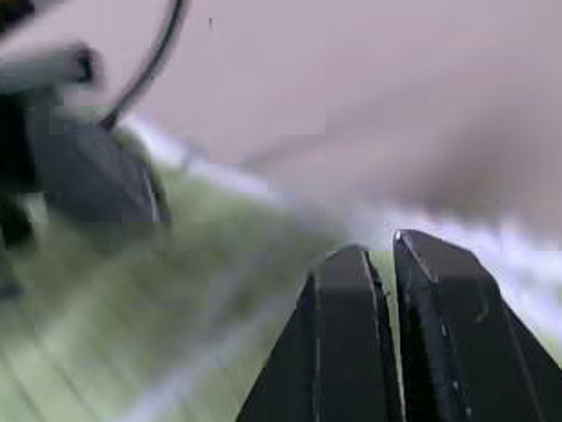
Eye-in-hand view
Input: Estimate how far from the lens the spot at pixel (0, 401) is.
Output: about 22.9cm
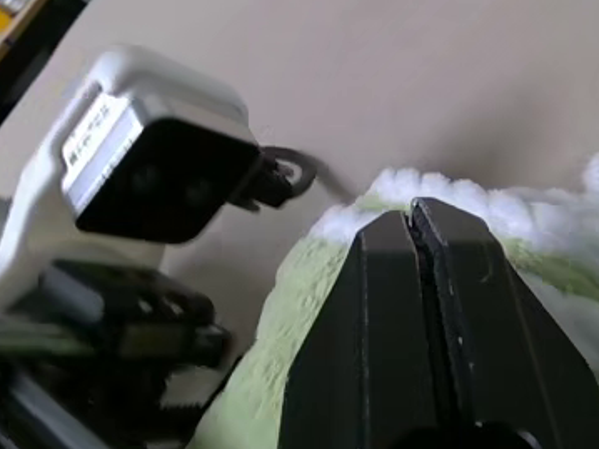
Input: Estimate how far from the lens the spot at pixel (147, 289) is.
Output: about 17.3cm
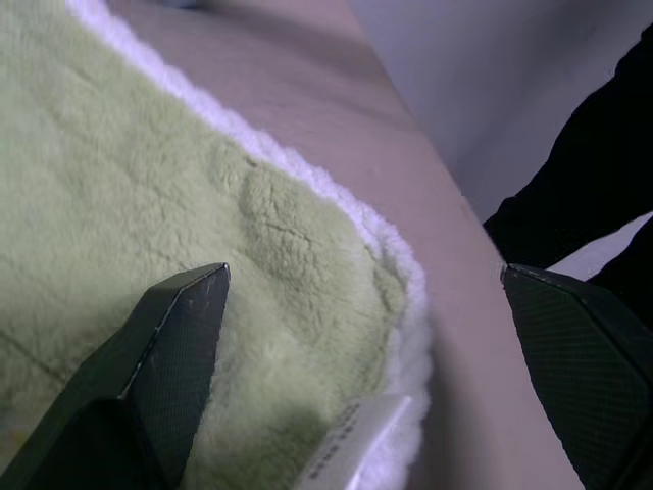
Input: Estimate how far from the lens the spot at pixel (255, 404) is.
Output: about 8.4cm
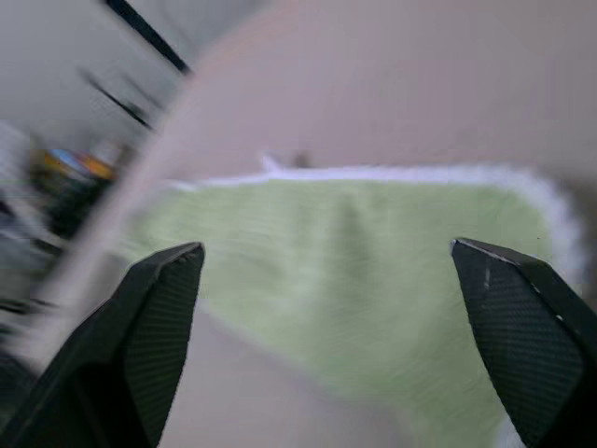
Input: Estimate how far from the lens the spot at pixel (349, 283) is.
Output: about 20.3cm
